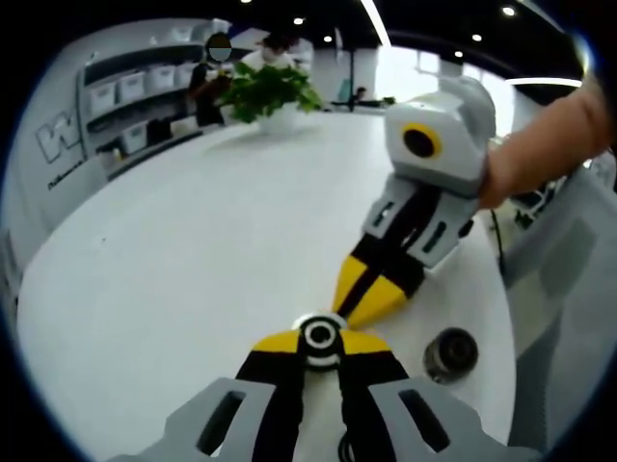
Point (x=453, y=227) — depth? Roughly 4.5 in
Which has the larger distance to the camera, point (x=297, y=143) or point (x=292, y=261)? Point (x=297, y=143)
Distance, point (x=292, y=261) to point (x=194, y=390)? Roughly 5.9 in
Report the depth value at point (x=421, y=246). Roughly 4.9 in
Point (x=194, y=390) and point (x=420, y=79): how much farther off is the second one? Roughly 121.7 in
